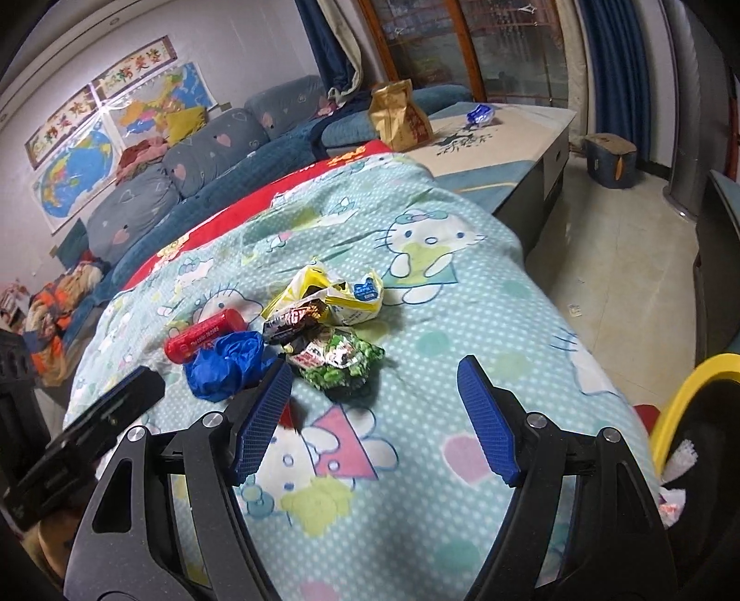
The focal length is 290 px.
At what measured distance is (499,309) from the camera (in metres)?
0.179

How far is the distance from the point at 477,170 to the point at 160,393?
761mm

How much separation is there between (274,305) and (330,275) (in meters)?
0.059

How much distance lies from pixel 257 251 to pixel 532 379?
33.4cm

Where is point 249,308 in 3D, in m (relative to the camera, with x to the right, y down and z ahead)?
(-0.121, 0.014, 0.268)

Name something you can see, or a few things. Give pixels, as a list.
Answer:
- round yellow-rimmed bin [680, 401]

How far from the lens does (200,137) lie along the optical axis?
6.322 feet

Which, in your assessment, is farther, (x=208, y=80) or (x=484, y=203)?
(x=208, y=80)

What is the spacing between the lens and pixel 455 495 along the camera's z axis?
0.112 meters

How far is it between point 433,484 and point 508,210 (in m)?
0.603

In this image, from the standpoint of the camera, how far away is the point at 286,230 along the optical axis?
35.4 centimetres

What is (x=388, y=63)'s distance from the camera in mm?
1980

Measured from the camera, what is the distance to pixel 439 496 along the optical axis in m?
0.115

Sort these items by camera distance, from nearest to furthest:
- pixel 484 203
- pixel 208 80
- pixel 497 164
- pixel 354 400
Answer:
pixel 354 400 → pixel 484 203 → pixel 497 164 → pixel 208 80

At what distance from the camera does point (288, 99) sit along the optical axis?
7.448 feet

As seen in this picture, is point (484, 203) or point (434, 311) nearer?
point (434, 311)

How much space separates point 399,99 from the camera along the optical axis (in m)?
0.774

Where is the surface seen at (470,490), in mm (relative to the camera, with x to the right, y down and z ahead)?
(50, 98, 111)
